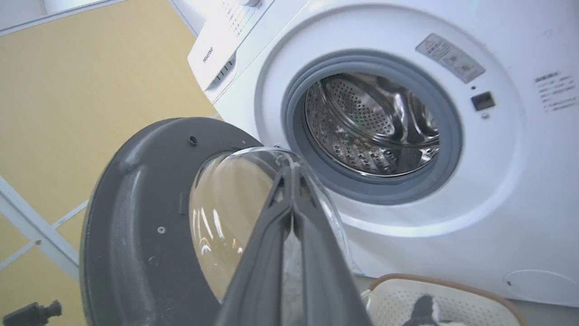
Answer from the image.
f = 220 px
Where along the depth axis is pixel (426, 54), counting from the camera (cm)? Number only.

29.3

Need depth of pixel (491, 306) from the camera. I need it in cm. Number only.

38.0

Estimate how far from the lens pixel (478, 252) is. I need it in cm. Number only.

42.1

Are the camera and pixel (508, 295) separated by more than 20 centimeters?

yes

